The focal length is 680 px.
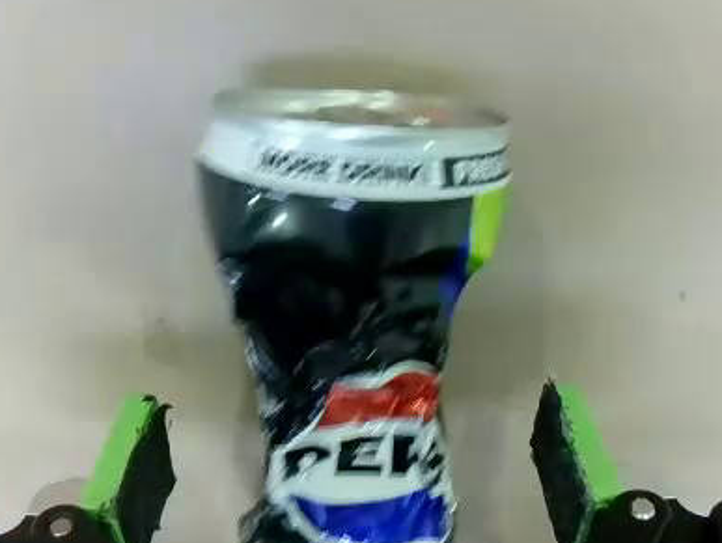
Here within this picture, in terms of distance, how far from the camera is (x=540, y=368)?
0.168 meters

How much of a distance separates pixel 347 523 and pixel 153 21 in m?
0.109

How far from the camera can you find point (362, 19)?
0.436ft

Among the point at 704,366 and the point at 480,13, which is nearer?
the point at 480,13

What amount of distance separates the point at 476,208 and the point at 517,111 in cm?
5.2

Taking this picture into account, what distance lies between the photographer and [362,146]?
0.309 feet

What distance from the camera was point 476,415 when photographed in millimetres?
172

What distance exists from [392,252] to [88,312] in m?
0.090

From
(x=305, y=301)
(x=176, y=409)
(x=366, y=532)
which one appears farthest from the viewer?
(x=176, y=409)

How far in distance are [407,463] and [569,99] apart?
84 millimetres

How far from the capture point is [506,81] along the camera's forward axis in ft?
0.457

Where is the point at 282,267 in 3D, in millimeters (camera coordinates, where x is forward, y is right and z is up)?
(103, -12, 1)

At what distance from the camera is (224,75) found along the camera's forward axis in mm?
136

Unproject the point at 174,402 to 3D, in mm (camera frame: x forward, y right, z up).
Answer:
(166, -47, -34)

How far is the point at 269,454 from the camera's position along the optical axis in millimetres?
125

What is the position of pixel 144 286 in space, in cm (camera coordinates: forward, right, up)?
(15.3, -5.0, -0.4)

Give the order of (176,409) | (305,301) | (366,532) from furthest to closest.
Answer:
(176,409)
(366,532)
(305,301)

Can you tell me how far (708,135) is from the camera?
0.146m

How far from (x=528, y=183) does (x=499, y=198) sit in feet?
0.155

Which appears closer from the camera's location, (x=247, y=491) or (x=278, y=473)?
(x=278, y=473)

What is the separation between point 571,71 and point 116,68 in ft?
0.324

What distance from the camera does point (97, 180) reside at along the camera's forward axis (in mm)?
142
